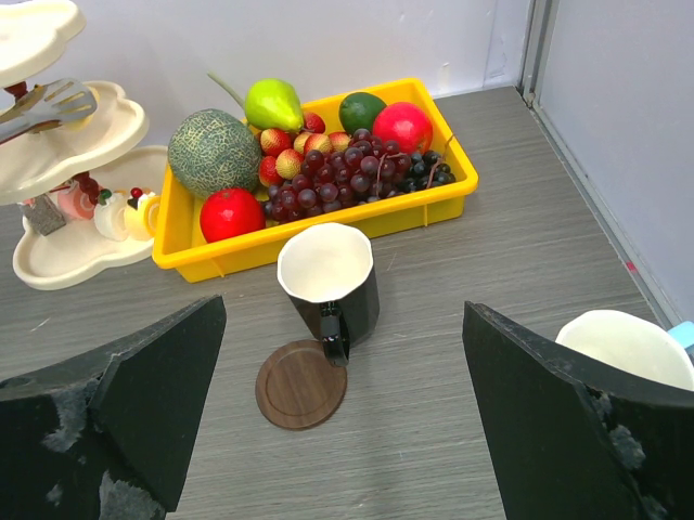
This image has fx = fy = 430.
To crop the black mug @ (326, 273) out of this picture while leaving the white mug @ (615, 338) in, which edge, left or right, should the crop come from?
Left
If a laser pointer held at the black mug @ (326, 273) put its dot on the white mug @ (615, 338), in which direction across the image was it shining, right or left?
Right
